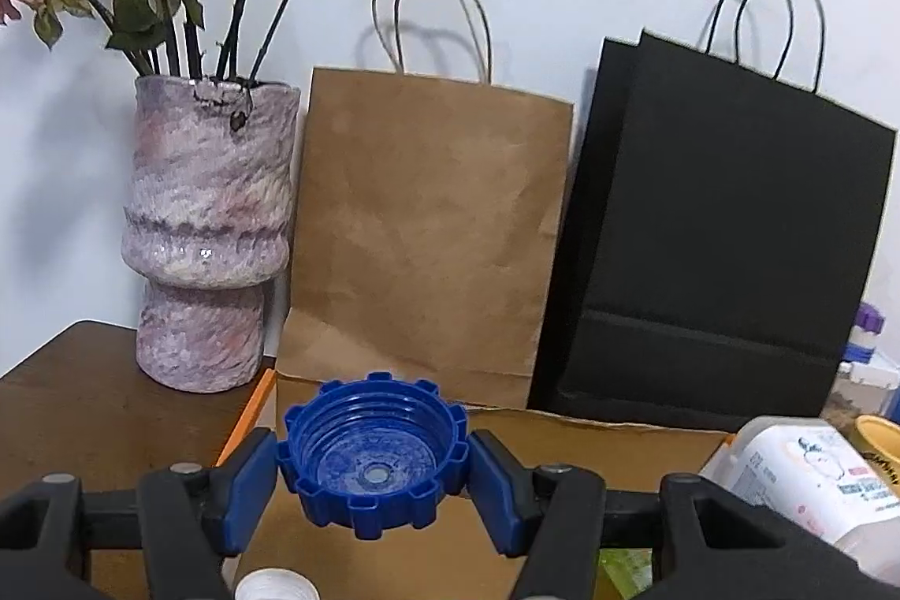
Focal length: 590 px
Picture a shutter sliding up over the image from the bottom. Which gets covered first: the blue ribbed bottle cap at pixel 370,456 or the flower vase?
the blue ribbed bottle cap
If a robot asked for the leftmost of the blue ribbed bottle cap at pixel 370,456 and the flower vase picked the blue ribbed bottle cap at pixel 370,456, did it make a mistake?
yes
Would pulling the flower vase to the left bring it closer to the centre of the photo?
no
